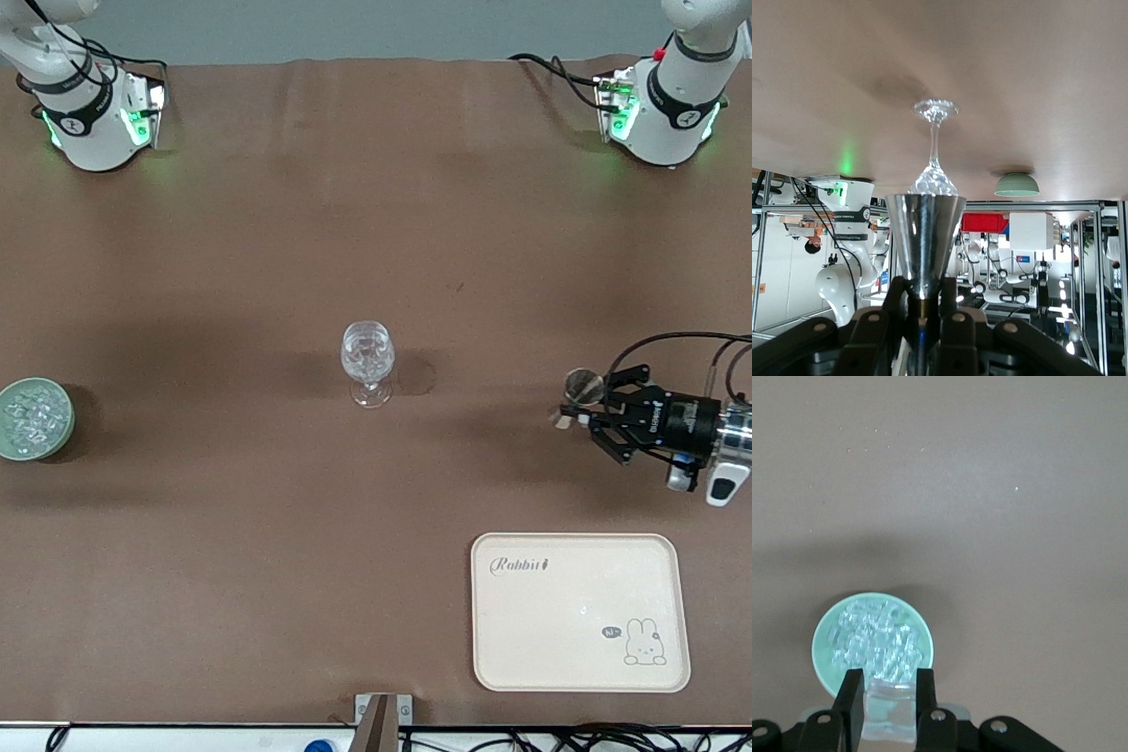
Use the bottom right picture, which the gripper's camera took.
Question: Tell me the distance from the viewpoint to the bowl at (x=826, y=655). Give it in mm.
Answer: 403

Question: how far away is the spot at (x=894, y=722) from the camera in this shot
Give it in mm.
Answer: 153

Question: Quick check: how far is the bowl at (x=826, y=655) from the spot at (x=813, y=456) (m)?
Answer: 0.233

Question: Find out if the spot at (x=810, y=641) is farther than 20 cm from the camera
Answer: yep

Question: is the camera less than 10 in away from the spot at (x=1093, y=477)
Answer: nope

